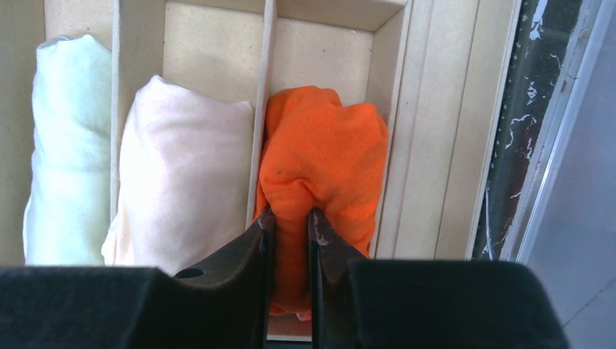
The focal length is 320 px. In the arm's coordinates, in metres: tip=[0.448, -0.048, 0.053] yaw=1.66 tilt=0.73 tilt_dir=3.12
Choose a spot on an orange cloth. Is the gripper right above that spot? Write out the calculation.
Orange cloth: pixel (324, 155)
Going straight down, the gripper lands at: (292, 215)
Offset right in the image ≈ 0.013 m
Offset up in the image ≈ 0.030 m
Image right, in the arm's axes = (cos(yaw), sin(yaw)) = (cos(1.66), sin(1.66)) = (-0.089, 0.996)
Image up, in the arm's axes = (-sin(yaw), cos(yaw)) = (-0.996, -0.089)
Move = offset right × image right + offset up × image up = 0.013 × (-0.089, 0.996) + 0.030 × (-0.996, -0.089) = (-0.031, 0.010) m
Goal = tip + move = (0.448, -0.048) + (-0.031, 0.010) = (0.417, -0.038) m
Distance to move = √((-0.031)² + 0.010²) = 0.033 m
Lined up (within 0.02 m)? 0.033 ≥ 0.02, so no
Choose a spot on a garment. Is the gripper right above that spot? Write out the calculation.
Garment: pixel (187, 138)
Going straight down, the gripper lands at: (292, 215)
Offset right in the image ≈ -0.045 m
Offset up in the image ≈ 0.037 m
Image right, in the arm's axes = (cos(yaw), sin(yaw)) = (cos(1.66), sin(1.66)) = (-0.089, 0.996)
Image up, in the arm's axes = (-sin(yaw), cos(yaw)) = (-0.996, -0.089)
Move = offset right × image right + offset up × image up = -0.045 × (-0.089, 0.996) + 0.037 × (-0.996, -0.089) = (-0.033, -0.048) m
Goal = tip + move = (0.448, -0.048) + (-0.033, -0.048) = (0.415, -0.096) m
Distance to move = √((-0.033)² + (-0.048)²) = 0.058 m
Lined up (within 0.02 m)? 0.058 ≥ 0.02, so no
